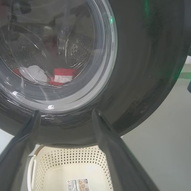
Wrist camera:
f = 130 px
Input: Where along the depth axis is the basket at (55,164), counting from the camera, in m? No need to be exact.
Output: Maybe 0.50 meters.
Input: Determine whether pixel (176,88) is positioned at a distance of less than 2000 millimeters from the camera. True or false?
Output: true
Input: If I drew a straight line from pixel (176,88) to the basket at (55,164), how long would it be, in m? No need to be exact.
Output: approx 1.15 meters
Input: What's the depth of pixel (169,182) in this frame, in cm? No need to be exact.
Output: 56 centimeters.
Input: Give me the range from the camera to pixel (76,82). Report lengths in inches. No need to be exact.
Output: I'd estimate 15 inches.
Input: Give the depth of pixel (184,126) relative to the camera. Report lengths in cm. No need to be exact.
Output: Its depth is about 85 centimeters.
